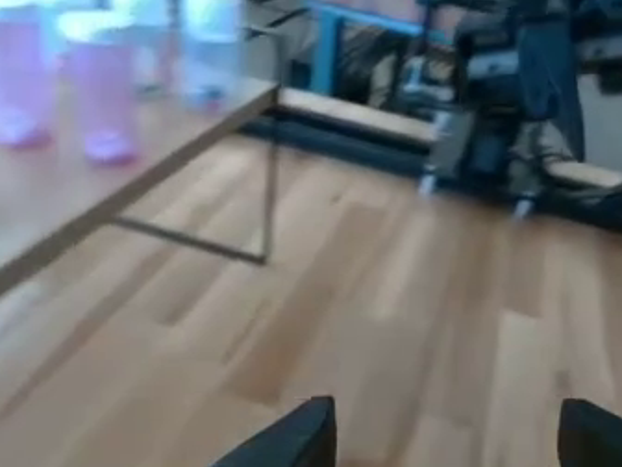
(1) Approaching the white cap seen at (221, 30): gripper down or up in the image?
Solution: up
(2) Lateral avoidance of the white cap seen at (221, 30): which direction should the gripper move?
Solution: right
